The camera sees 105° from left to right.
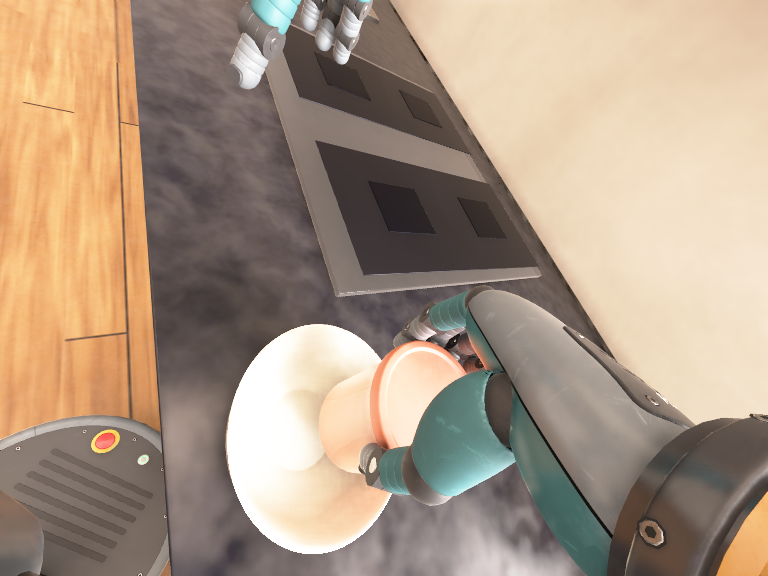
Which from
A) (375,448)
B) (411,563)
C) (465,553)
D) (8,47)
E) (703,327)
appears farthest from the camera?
(8,47)

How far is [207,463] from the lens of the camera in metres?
0.218

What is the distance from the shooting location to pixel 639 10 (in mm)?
560

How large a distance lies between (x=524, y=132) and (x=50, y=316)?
145.1cm

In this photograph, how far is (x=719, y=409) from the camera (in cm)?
51.3

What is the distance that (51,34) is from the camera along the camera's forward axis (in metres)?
1.337

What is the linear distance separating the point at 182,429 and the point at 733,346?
792mm

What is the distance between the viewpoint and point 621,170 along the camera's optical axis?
598 mm

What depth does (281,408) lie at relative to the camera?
0.243 m

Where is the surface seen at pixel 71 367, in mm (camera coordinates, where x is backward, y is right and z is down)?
(-853, -910, 231)

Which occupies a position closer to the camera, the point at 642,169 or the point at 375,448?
the point at 375,448

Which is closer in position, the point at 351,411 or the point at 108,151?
the point at 351,411

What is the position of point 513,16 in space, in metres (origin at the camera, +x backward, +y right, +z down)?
(-0.749, 0.331, -0.694)

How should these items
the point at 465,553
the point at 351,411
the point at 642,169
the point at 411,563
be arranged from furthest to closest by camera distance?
the point at 642,169, the point at 465,553, the point at 411,563, the point at 351,411

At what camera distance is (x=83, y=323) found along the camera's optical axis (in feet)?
2.996

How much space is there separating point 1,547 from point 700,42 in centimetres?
97.5

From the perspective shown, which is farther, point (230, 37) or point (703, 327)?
point (703, 327)

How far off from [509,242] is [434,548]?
53.6cm

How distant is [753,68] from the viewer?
46.0cm

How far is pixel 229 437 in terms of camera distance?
0.551 feet

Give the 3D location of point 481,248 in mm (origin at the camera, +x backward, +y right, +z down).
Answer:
(-550, 183, -74)

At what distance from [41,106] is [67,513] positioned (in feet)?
4.894

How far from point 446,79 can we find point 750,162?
29.80 inches
